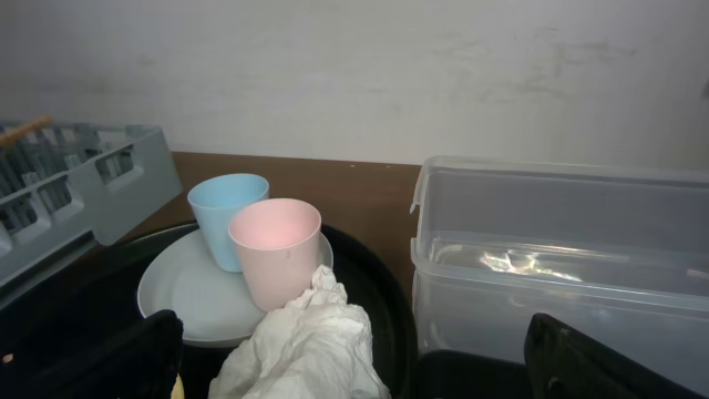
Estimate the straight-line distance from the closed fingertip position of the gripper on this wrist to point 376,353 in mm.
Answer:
211

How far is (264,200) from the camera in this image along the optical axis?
330 millimetres

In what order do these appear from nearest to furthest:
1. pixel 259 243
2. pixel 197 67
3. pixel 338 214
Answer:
1. pixel 259 243
2. pixel 338 214
3. pixel 197 67

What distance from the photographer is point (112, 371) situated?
69 mm

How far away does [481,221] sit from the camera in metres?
0.389

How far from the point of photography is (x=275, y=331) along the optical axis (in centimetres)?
26.4

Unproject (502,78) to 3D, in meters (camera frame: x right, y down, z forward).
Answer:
(0.223, -0.178, 0.529)

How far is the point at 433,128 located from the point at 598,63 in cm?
24.0

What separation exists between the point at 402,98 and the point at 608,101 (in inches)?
11.64

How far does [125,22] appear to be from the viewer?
614 mm

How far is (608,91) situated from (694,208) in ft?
0.780

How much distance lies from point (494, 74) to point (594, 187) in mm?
251

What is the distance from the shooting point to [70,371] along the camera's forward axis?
6.2 centimetres

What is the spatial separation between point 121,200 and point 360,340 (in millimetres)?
370

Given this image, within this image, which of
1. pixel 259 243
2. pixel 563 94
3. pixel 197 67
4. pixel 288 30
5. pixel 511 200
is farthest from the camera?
pixel 197 67

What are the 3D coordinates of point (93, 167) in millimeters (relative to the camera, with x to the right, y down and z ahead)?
(-298, -36, 412)

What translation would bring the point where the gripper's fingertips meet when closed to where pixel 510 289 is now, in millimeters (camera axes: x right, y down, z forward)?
(97, 21, 123)

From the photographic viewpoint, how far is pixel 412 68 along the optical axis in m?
0.550

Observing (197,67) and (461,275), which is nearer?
(461,275)

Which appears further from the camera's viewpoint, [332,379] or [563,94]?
[563,94]

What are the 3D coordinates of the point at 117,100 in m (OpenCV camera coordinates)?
(-0.453, -0.191, 0.693)

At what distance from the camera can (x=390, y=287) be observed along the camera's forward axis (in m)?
0.329

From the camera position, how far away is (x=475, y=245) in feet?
1.299

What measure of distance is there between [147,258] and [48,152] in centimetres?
31.5

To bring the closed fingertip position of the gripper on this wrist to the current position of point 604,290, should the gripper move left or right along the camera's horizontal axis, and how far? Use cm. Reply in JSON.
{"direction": "right", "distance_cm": 14.4}

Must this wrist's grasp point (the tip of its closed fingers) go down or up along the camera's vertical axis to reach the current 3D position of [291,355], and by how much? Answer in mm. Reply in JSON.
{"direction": "down", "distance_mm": 66}

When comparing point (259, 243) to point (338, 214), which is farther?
point (338, 214)
